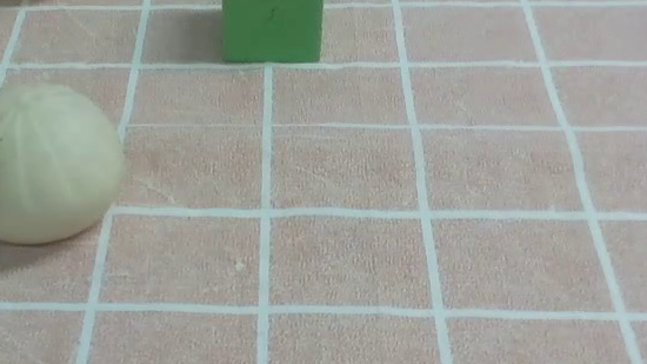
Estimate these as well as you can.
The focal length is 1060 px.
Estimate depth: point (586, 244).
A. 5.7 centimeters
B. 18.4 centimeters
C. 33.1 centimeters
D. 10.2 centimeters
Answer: C. 33.1 centimeters
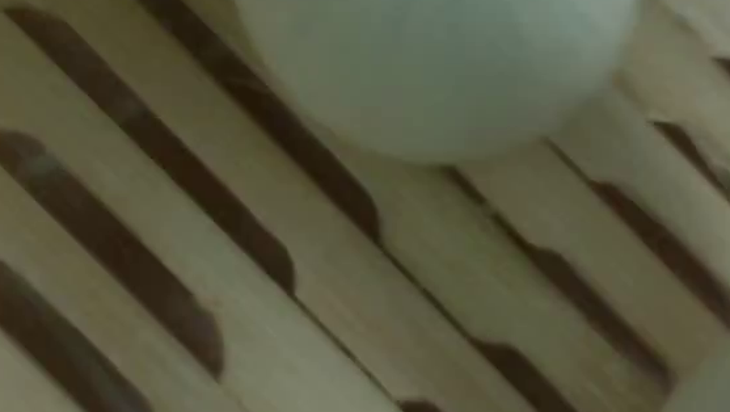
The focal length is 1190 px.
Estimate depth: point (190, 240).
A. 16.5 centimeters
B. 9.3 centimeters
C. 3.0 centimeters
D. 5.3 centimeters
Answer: A. 16.5 centimeters
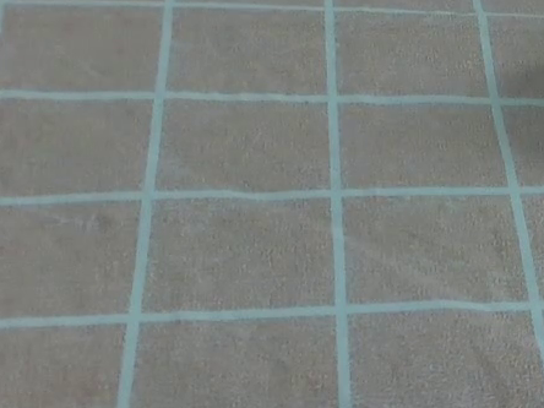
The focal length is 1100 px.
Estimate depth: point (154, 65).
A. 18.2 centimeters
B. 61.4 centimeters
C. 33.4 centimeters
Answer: C. 33.4 centimeters
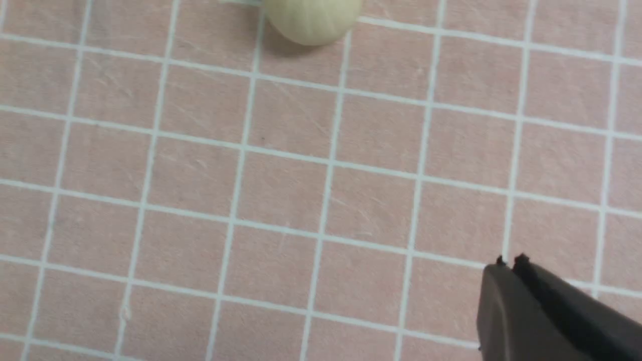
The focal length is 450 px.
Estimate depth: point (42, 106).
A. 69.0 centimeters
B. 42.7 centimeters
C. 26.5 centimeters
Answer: C. 26.5 centimeters
